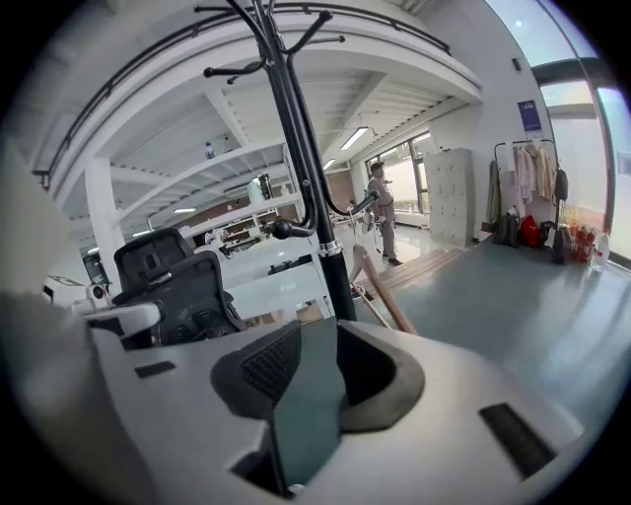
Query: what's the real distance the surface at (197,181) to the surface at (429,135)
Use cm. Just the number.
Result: 467
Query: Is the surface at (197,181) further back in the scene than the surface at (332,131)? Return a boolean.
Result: false
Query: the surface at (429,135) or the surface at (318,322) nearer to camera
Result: surface at (318,322)
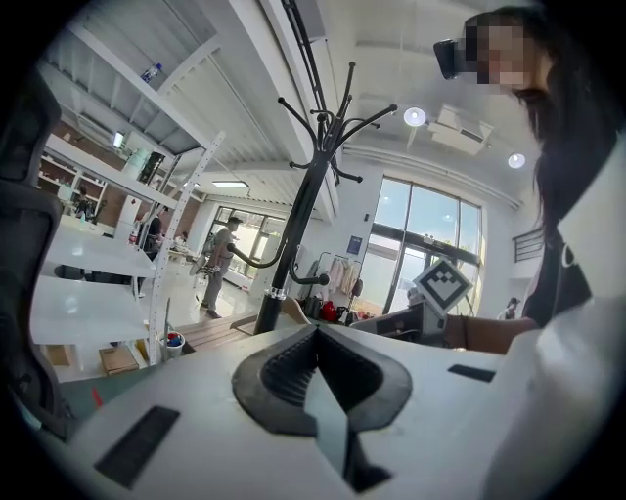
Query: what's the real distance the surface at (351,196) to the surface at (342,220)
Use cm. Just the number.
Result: 75
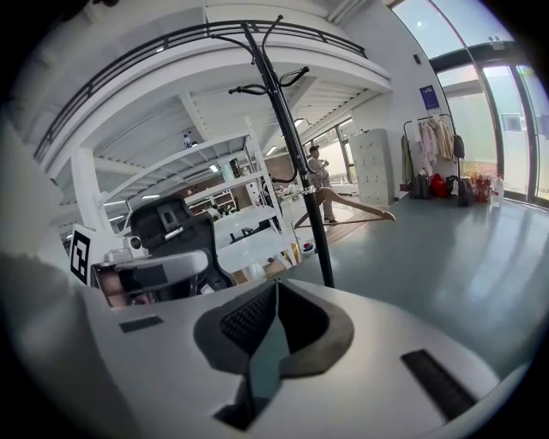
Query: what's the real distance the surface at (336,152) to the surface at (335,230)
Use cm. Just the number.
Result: 338
